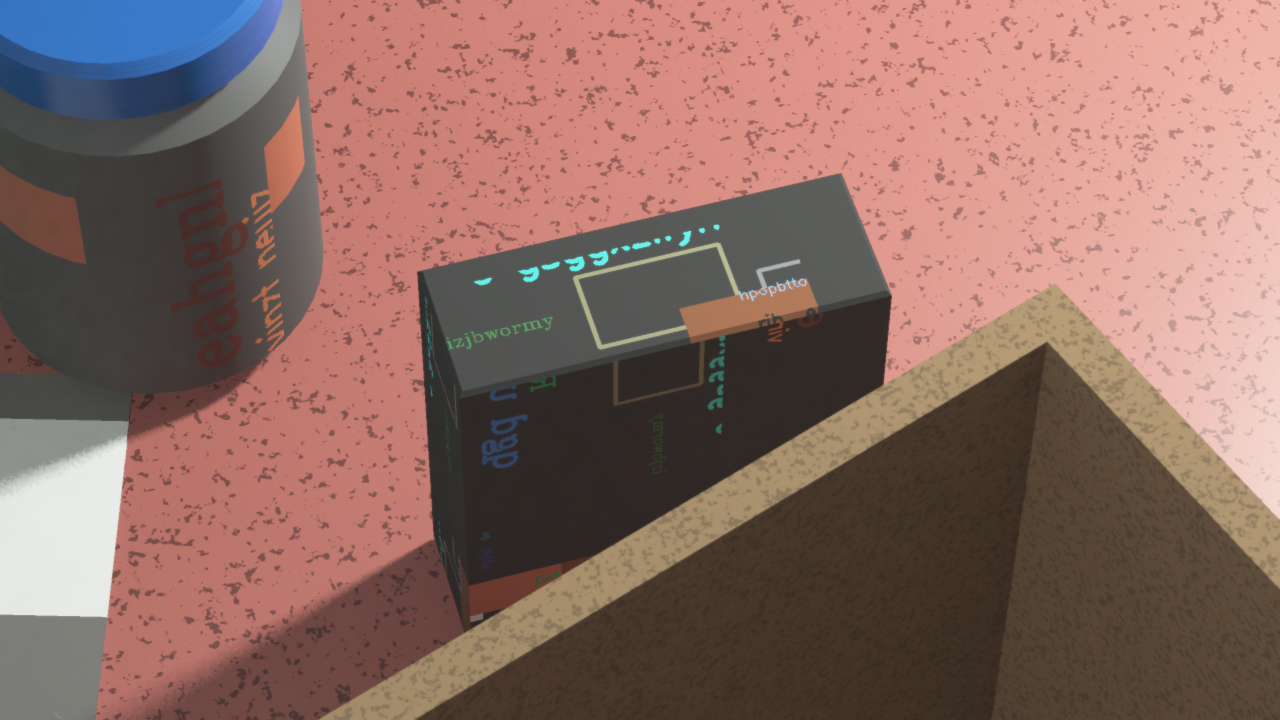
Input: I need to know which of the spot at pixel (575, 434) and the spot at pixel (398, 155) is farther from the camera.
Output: the spot at pixel (398, 155)
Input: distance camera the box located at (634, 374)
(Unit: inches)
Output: 27.8 in
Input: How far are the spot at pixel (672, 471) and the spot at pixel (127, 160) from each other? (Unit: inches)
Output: 4.3 in
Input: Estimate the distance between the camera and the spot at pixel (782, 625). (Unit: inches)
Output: 21.5 in
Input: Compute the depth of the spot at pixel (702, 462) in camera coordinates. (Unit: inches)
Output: 28.9 in
